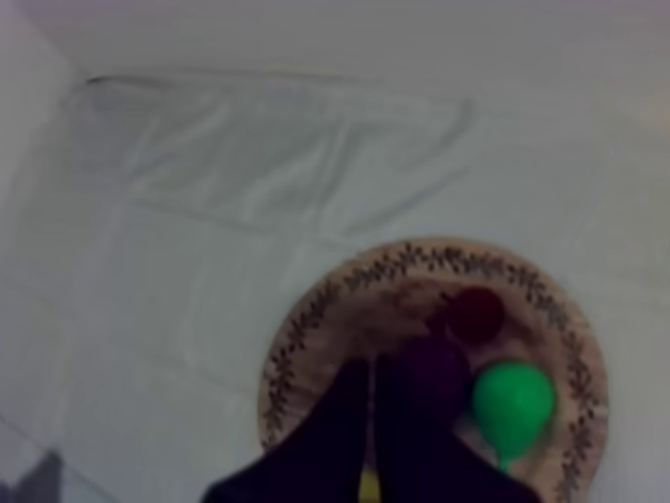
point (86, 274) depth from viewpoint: 578 millimetres
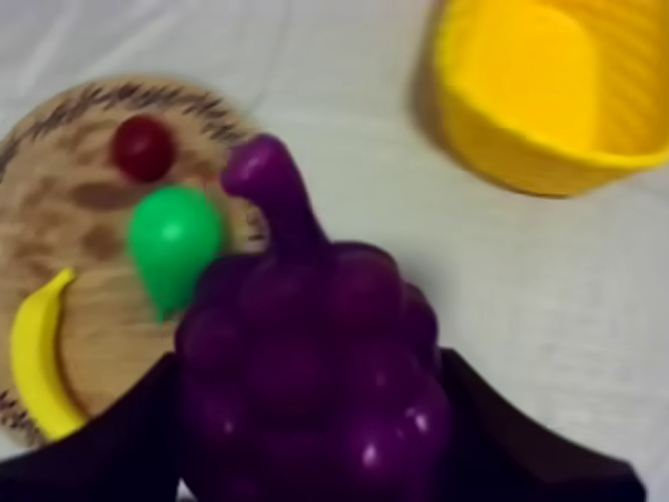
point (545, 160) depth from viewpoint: 291 millimetres
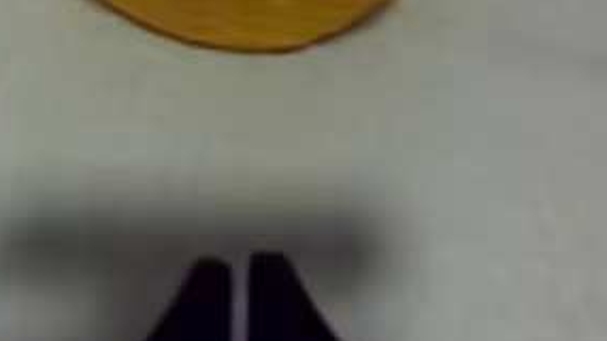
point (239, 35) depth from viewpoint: 334 millimetres
